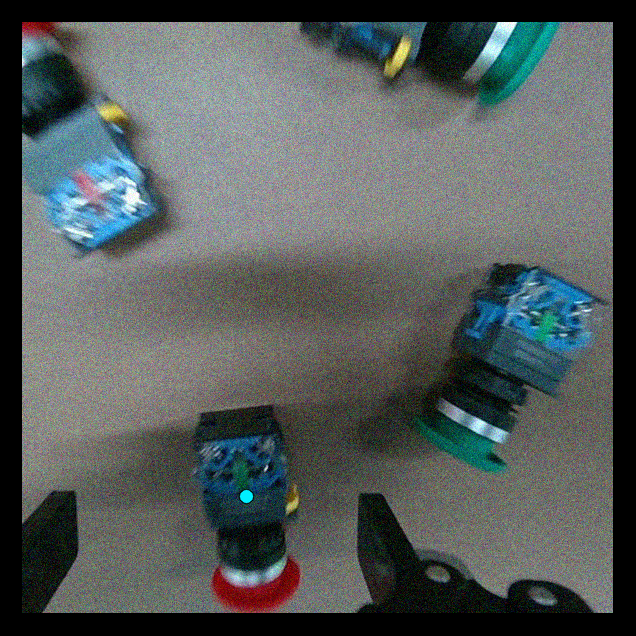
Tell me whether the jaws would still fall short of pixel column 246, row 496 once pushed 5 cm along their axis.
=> no
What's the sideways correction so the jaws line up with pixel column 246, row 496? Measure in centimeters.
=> right: 0.9 cm
